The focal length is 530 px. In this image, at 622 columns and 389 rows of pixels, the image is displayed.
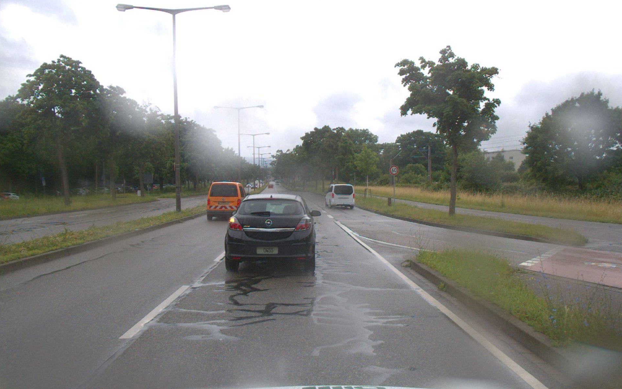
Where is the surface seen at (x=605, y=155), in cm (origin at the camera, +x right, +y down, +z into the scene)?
(3045, -387, 5410)

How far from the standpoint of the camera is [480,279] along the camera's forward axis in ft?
25.4

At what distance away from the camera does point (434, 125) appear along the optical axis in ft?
87.9

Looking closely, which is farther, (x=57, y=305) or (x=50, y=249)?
(x=50, y=249)

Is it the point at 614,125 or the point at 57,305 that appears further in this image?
the point at 614,125

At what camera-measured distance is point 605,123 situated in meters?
51.9

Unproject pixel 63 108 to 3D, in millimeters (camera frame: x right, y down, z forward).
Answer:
(-20482, -6745, 43674)

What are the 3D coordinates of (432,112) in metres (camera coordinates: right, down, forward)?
(5.71, -3.68, 24.58)

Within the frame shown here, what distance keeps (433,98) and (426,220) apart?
228 inches

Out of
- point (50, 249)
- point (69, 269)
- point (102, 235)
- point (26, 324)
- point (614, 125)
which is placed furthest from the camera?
point (614, 125)

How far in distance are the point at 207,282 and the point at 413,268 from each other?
13.9 feet

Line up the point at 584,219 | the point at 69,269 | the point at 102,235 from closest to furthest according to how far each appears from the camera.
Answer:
1. the point at 69,269
2. the point at 102,235
3. the point at 584,219

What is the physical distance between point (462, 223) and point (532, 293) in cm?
1692

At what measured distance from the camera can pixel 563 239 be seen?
1741 centimetres

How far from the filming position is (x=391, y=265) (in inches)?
420

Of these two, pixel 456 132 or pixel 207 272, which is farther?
pixel 456 132

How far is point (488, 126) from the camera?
83.3ft

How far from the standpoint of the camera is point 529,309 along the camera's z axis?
19.6 feet

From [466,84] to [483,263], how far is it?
56.6 feet

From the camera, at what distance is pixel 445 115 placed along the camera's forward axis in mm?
24006

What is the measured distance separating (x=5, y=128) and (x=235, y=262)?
74986mm

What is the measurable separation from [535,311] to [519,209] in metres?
26.1

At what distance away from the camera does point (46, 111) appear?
42.7 metres
